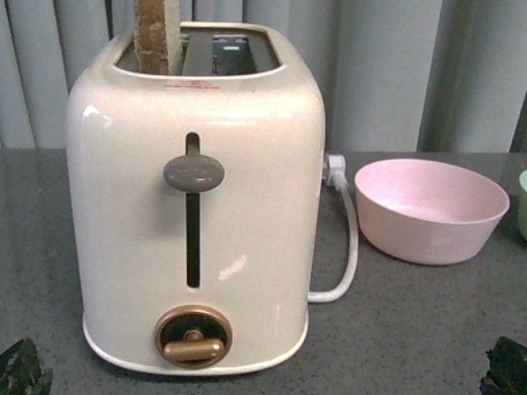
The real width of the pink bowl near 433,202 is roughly 4 inches.
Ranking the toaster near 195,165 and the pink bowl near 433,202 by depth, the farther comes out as the pink bowl.
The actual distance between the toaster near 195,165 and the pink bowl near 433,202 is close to 13 inches.
